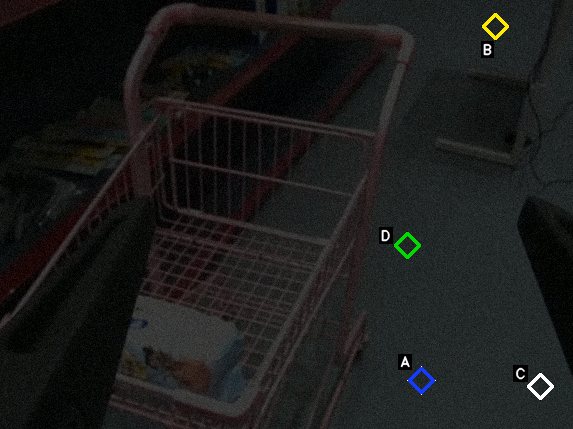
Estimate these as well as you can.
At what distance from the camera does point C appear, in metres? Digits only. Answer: 1.15
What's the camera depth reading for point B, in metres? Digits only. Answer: 2.53
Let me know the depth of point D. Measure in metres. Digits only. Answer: 1.49
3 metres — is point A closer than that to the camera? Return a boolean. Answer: true
